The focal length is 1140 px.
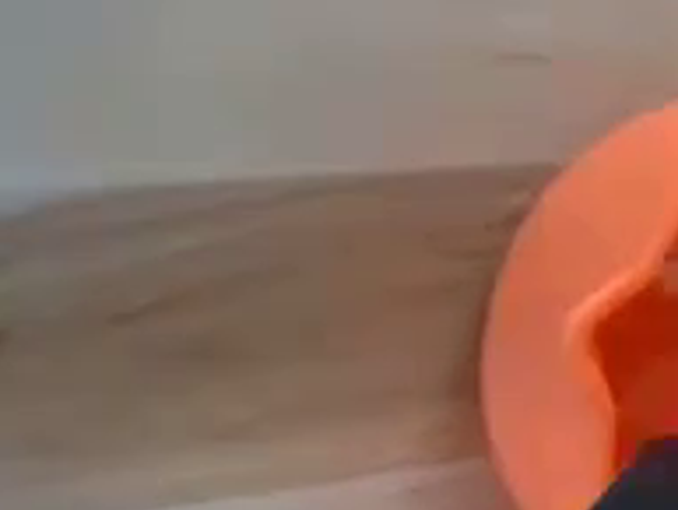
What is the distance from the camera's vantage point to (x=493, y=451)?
17.2 centimetres

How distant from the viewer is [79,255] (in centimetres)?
16.0

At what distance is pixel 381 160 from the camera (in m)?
0.167

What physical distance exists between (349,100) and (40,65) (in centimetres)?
3.9

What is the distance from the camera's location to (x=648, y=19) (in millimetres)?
174

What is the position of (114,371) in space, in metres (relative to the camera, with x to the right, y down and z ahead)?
(-0.028, 0.016, 0.162)

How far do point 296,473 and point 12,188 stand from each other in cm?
5.4

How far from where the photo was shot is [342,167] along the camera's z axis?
6.53 inches

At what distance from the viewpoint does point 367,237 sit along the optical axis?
168 mm

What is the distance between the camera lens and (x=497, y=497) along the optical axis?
177 millimetres

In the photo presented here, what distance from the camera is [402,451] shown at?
0.173 meters

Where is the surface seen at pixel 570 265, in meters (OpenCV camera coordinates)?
(0.030, 0.001, 0.147)

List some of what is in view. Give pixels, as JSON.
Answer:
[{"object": "orange cup", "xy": [644, 321]}]

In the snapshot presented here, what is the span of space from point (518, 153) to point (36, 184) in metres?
0.066

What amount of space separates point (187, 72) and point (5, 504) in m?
0.061
